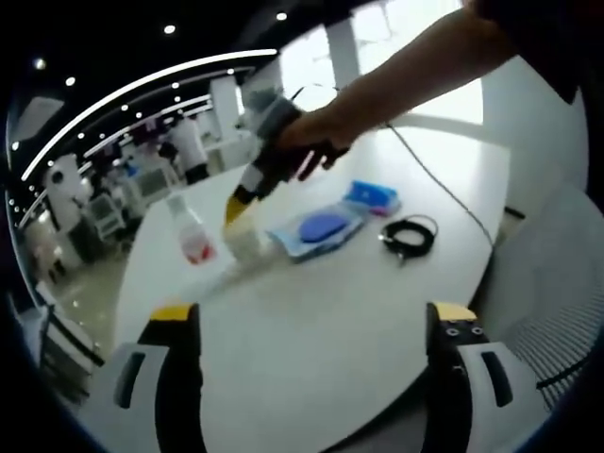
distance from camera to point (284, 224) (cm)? 43.7 centimetres
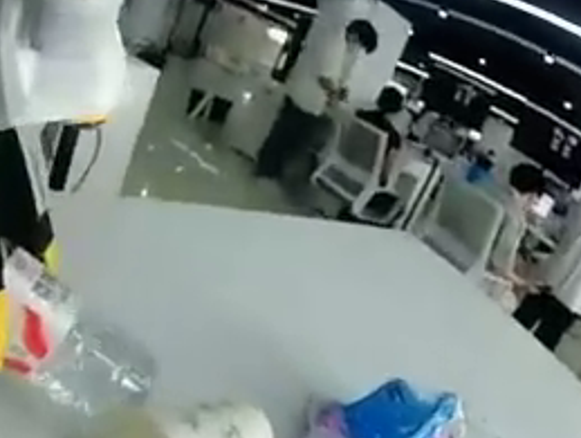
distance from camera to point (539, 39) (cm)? 444.4 centimetres
